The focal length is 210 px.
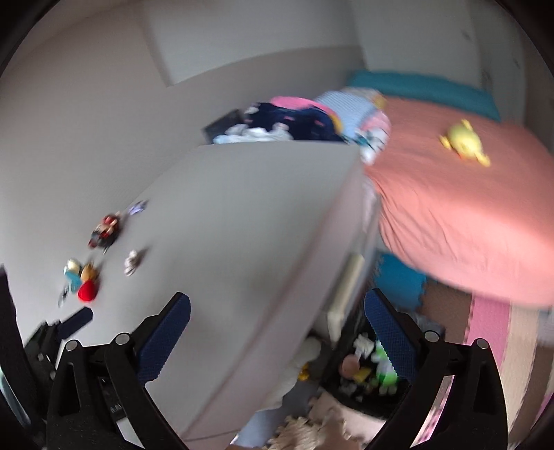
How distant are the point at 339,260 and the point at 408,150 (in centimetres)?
70.8

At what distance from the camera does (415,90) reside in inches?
43.36

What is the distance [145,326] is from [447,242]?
0.870 m

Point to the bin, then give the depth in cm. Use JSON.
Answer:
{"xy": [366, 377], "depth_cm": 58.9}

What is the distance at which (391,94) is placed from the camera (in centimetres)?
123.6

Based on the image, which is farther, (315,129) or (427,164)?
(427,164)

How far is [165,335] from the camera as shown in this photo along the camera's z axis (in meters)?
0.077

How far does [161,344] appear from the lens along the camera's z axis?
7.3cm

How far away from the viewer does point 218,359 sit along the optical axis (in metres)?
0.165

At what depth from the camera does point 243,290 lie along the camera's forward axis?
209 millimetres

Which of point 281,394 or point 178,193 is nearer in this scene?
point 178,193

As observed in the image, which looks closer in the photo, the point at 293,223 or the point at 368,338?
the point at 293,223

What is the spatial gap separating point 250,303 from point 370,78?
191.5cm

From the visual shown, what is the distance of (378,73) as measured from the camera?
4.142 feet

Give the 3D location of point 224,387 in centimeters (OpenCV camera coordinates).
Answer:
(-4.8, 13.9, 15.2)

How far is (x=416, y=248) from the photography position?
2.341 ft

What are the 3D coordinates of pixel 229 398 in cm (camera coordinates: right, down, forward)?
(-4.8, 16.6, 16.2)

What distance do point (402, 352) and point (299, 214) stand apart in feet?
0.680
